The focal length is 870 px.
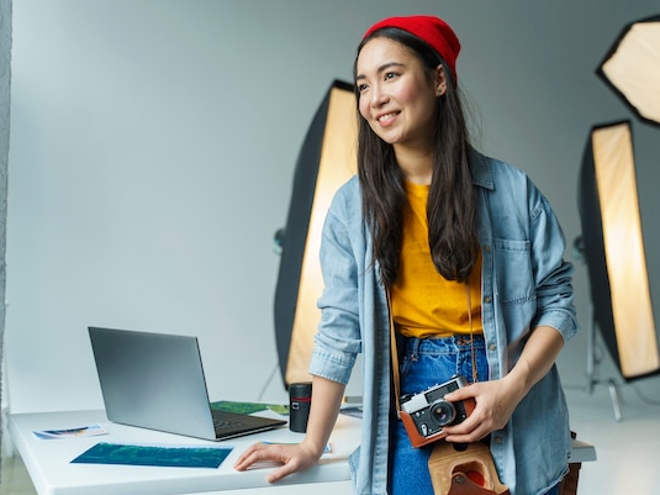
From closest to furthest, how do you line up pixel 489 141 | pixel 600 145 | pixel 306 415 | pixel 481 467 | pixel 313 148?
1. pixel 481 467
2. pixel 306 415
3. pixel 313 148
4. pixel 600 145
5. pixel 489 141

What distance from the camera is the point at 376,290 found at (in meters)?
1.39

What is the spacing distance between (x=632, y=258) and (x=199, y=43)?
286 cm

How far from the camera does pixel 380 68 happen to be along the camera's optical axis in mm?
1367

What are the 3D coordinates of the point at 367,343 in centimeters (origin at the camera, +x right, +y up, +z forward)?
(6, -15, 138)

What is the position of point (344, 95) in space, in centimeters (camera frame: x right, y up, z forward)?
(6, 59, 337)

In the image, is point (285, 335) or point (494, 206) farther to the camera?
point (285, 335)

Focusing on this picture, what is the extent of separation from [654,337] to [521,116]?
6.55 feet

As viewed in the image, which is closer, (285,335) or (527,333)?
(527,333)

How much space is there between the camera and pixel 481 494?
132cm

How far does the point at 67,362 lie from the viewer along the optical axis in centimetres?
486

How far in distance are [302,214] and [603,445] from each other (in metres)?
2.16

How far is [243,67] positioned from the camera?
5372 mm

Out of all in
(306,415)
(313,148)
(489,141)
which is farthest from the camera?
(489,141)

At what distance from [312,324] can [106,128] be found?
2.27 metres

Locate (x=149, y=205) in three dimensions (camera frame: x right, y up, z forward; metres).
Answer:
(-1.05, 0.25, 5.11)

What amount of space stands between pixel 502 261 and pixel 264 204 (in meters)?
4.06

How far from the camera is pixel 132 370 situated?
5.79 feet

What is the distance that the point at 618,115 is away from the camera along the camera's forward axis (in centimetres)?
663

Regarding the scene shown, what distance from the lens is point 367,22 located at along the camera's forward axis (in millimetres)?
5840

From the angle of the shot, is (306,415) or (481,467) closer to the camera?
(481,467)

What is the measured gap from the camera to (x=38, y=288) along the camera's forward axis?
4825 mm

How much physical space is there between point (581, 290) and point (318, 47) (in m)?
2.67
